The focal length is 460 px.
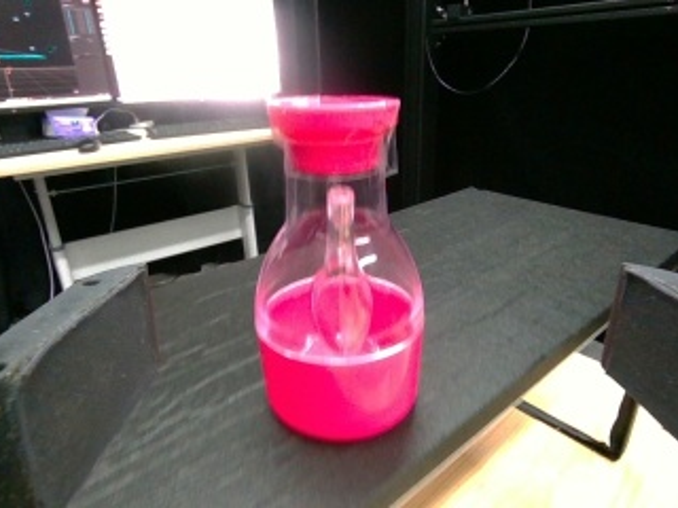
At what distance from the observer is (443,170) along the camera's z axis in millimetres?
1513

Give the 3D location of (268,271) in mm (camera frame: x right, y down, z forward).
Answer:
(-26, 7, 166)

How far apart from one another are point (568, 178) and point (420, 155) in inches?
17.78

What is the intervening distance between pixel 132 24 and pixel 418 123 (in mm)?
1029

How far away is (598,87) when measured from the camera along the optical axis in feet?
3.636

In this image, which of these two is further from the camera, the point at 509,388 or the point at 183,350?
the point at 183,350

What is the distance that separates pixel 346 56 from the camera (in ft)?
4.665

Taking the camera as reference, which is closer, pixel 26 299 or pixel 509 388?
pixel 509 388

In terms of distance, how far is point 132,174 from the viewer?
177.2cm

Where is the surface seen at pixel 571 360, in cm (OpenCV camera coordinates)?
(28.3, 13.1, 56.3)

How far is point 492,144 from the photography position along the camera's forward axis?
53.41 inches

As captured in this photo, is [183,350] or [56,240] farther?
[56,240]

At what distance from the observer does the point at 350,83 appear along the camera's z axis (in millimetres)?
1442

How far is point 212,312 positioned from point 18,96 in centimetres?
157.0

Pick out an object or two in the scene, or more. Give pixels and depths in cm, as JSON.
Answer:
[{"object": "carafe", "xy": [340, 286], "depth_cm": 15.1}]

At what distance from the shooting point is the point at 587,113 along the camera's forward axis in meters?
1.138

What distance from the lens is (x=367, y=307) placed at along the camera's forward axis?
0.507 feet

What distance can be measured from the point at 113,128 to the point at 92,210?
0.336 metres
